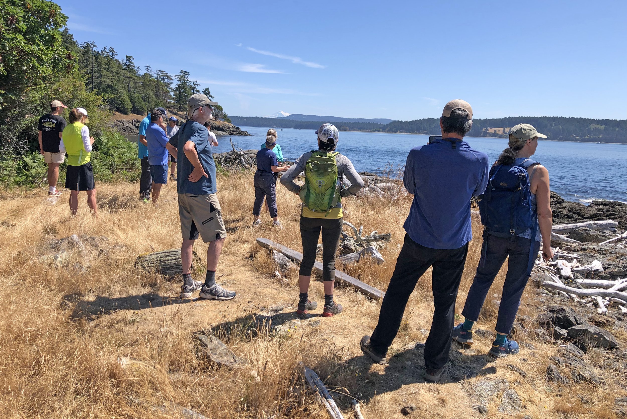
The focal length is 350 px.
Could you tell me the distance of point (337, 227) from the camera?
11.4ft

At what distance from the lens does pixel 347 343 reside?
3.37 metres

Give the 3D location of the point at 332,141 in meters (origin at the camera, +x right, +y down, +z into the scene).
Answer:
(0.18, -0.65, 3.34)

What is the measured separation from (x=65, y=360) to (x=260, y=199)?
4.78 meters

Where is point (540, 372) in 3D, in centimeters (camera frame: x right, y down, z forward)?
(199, 143, 310)

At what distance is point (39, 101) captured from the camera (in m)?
9.83

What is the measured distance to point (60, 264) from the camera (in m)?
4.25

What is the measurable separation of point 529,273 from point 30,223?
259 inches

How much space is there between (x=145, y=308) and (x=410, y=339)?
2785mm

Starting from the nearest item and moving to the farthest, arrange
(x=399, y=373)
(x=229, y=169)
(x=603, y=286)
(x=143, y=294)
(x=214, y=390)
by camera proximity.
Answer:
(x=214, y=390), (x=399, y=373), (x=143, y=294), (x=603, y=286), (x=229, y=169)

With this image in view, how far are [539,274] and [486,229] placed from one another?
3.31m

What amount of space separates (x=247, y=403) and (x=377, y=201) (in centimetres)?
741

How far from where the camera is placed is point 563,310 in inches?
160

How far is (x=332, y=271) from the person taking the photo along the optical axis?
12.1 ft

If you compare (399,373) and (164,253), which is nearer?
(399,373)

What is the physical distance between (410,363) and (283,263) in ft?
7.86

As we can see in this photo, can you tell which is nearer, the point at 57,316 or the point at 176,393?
the point at 176,393

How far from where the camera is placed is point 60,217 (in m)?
5.82

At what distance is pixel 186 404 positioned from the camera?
2.32 m

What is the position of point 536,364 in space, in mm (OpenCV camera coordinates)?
(2018, 1405, 3201)

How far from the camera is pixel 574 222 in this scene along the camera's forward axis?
12266 mm

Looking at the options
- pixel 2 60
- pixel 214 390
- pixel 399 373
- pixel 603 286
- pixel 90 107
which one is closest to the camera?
pixel 214 390

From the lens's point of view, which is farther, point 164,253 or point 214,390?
point 164,253
